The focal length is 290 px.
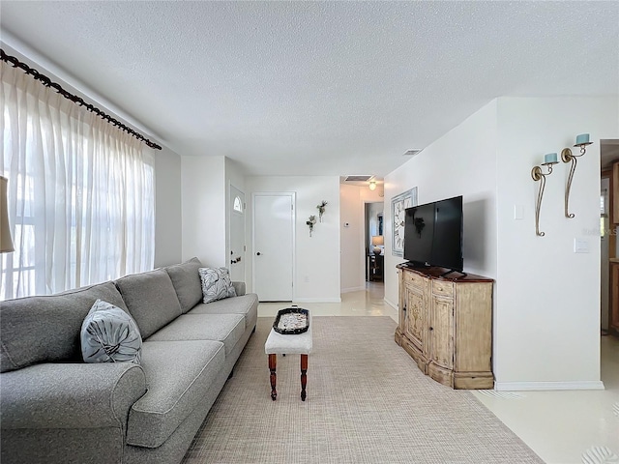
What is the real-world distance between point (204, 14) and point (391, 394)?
2.77 m

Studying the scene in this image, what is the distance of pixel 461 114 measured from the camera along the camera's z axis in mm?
2629

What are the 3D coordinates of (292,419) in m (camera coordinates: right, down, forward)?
(-0.12, 1.29, 1.97)

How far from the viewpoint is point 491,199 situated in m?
2.41

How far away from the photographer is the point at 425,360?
264cm

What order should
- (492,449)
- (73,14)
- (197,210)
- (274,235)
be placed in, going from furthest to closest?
(274,235) → (197,210) → (492,449) → (73,14)

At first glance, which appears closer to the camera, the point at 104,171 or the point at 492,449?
the point at 492,449

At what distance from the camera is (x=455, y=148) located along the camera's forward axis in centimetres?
296

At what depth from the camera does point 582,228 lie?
2344 millimetres

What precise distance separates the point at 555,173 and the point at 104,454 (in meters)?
3.44

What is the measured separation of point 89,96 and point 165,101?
56cm

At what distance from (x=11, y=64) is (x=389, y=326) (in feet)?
14.0

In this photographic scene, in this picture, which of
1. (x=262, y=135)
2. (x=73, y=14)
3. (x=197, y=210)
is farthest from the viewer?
(x=197, y=210)

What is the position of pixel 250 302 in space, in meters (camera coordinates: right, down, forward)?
(-0.68, 0.80, 3.26)

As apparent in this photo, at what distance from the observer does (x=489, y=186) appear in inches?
95.6

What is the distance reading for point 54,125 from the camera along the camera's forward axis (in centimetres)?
192

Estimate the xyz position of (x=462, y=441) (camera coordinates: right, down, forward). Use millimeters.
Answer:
(943, 1288, 1760)

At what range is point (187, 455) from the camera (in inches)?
64.6

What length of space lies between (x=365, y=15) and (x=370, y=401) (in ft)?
8.14

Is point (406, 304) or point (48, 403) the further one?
point (406, 304)

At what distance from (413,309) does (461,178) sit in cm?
142

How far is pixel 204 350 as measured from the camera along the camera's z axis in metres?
1.90

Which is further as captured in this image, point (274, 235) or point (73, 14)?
point (274, 235)
